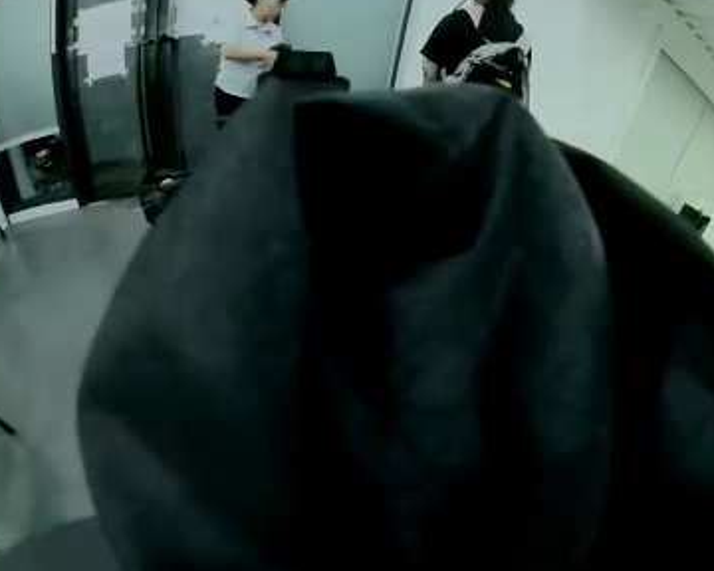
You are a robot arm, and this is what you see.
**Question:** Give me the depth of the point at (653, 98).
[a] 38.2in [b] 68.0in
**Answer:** b

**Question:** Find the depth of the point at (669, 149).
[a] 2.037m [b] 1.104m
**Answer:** a

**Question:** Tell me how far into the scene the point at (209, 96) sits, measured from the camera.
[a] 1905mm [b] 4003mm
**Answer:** a

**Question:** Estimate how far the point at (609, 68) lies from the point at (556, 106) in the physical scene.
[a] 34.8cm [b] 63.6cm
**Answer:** b

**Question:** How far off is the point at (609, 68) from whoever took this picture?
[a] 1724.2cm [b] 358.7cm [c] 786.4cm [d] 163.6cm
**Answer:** d

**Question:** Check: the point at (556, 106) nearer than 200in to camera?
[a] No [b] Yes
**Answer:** b

